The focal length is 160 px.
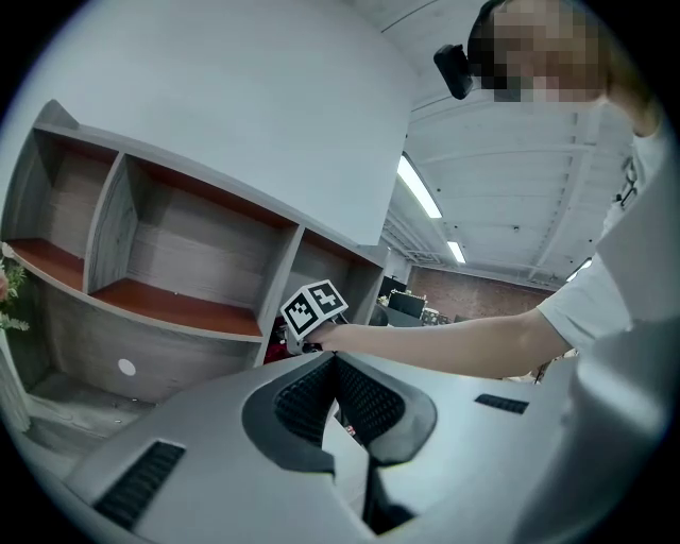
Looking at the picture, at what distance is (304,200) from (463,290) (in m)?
5.636

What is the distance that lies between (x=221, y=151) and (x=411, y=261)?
234.51 inches

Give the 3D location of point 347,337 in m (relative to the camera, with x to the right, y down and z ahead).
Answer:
(0.015, 0.105, 0.248)

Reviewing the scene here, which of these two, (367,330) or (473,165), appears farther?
(473,165)

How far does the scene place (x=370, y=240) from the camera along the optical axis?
0.563 meters

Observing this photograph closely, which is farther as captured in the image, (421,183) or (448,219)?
(448,219)

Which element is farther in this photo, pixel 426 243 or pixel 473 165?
pixel 426 243

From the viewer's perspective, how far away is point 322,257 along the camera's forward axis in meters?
0.454

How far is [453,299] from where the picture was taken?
445.3 centimetres

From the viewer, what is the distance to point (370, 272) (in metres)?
0.449

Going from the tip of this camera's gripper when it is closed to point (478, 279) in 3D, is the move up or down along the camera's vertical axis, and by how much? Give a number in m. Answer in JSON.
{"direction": "down", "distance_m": 0.176}

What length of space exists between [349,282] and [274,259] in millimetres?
263

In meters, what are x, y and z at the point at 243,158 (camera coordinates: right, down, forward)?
(-0.211, -0.255, 0.282)

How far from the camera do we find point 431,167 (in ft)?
5.594

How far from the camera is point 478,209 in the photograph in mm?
2028

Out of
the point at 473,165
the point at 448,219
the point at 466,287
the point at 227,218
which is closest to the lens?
the point at 227,218

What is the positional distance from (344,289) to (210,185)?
1.416 ft

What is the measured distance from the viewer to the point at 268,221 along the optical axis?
1.010 feet

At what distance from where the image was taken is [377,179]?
0.538m

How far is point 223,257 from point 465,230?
3.884 metres

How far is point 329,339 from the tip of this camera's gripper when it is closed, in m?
0.158

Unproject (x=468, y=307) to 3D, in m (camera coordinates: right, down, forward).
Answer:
(3.946, 1.072, 4.044)

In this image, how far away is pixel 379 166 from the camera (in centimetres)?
53.5

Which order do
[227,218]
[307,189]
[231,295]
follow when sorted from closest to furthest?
[227,218]
[231,295]
[307,189]

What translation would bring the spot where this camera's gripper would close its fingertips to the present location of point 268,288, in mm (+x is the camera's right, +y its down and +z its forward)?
(-143, -23, 183)

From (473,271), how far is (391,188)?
527.1 cm

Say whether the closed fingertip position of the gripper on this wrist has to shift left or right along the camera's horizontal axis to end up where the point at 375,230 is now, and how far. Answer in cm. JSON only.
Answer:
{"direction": "right", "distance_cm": 12.9}
